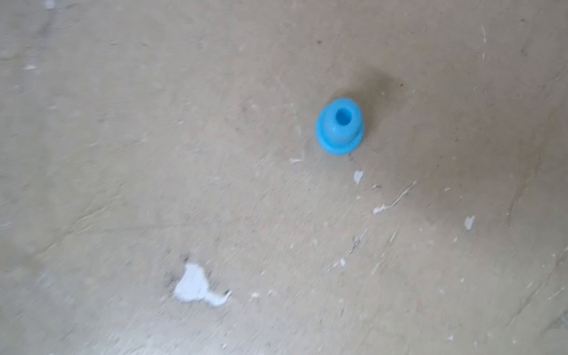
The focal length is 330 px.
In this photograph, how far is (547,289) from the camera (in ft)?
0.596

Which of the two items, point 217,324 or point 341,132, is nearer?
point 341,132

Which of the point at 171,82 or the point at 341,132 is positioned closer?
the point at 341,132

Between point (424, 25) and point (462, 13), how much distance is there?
0.024 meters

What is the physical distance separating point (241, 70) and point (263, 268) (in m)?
0.105

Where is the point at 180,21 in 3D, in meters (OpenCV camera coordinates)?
(-0.055, -0.080, 0.205)

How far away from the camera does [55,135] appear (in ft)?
0.674

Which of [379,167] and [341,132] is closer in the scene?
[341,132]

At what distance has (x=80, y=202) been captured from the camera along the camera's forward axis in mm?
203

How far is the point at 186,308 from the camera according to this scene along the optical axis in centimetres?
19.5

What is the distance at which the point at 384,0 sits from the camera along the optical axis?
0.198 meters

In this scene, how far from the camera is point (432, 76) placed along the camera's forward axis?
0.194 meters

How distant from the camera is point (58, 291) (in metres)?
0.201

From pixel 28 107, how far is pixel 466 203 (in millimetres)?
253

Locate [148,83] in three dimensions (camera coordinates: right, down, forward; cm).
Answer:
(-7.4, -4.8, 20.4)

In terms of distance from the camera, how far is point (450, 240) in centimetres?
18.7

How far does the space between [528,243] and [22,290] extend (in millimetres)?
294

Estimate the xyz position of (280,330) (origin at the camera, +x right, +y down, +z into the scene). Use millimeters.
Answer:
(-2, 84, 191)

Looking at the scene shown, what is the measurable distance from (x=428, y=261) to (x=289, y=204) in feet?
0.290

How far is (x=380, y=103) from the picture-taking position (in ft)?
0.639

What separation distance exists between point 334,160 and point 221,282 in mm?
93
